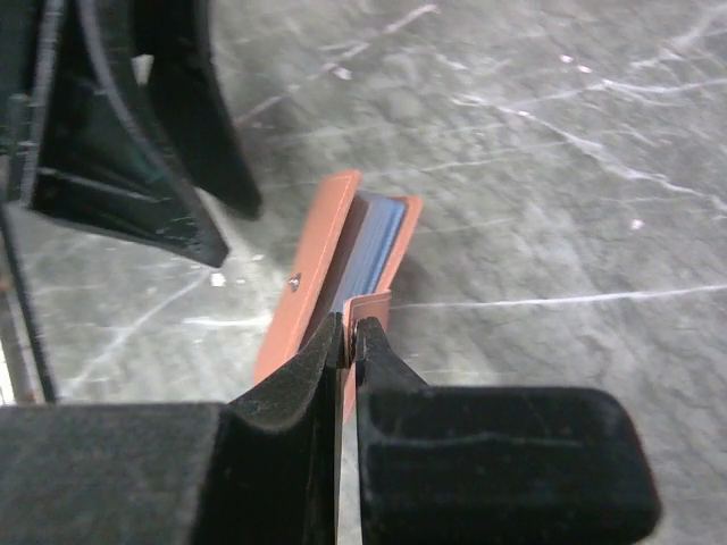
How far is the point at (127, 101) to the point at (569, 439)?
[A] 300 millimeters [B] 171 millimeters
B
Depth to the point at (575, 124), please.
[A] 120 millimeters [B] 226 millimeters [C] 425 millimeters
B
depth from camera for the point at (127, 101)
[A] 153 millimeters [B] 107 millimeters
A
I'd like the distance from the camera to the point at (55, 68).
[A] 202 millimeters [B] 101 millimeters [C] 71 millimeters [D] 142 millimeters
D
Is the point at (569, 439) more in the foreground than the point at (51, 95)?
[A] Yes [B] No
A
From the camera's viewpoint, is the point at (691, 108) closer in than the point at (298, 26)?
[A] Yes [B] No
A
